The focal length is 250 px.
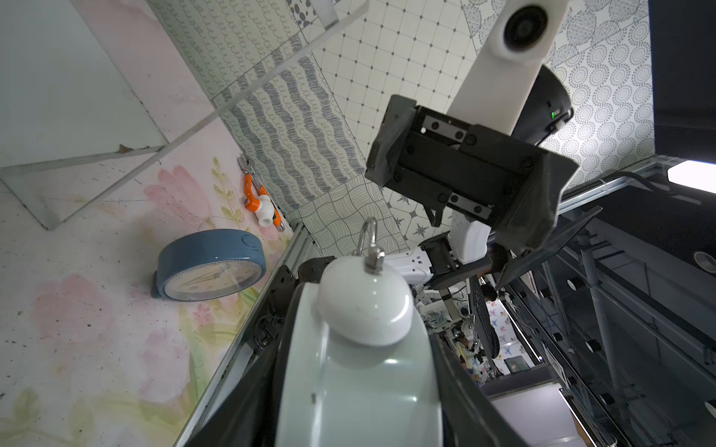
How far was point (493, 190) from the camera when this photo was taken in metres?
0.195

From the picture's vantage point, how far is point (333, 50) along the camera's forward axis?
0.609 metres

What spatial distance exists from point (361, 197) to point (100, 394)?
0.608 m

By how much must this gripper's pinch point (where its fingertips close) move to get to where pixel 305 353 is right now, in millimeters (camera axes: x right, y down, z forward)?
(-15, -11, -17)

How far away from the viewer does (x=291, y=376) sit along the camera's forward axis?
2.87 inches

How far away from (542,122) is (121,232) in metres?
0.477

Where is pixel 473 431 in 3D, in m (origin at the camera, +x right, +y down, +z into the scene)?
(0.031, 0.051, 0.064)

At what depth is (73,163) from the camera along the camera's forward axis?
0.153m

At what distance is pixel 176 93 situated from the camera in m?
0.502

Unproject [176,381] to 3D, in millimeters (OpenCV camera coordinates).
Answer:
(-209, 182, 296)

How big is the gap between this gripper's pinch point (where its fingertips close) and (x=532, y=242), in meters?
0.101

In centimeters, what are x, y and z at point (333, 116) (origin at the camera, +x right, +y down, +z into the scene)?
(-5.0, -24.9, 66.4)

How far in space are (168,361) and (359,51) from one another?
2.162ft

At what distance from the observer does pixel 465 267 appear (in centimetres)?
48.6

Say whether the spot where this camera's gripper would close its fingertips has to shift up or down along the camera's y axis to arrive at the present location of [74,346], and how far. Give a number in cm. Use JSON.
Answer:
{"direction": "down", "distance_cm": 6.2}

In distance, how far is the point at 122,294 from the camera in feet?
0.933

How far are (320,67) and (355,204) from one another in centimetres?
34.9

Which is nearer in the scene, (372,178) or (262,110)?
(372,178)

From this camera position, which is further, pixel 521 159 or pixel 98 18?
pixel 98 18

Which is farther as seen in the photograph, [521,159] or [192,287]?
[192,287]

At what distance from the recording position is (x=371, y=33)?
58.8cm

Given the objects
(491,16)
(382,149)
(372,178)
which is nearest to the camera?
(382,149)

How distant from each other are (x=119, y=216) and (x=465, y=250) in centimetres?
51.2

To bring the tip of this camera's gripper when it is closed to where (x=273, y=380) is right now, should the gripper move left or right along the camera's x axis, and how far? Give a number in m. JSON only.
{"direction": "left", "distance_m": 0.025}

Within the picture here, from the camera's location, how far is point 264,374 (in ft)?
0.258

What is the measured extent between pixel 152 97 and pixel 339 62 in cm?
39.8

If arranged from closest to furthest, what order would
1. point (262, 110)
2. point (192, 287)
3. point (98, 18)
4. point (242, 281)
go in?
point (192, 287)
point (242, 281)
point (98, 18)
point (262, 110)
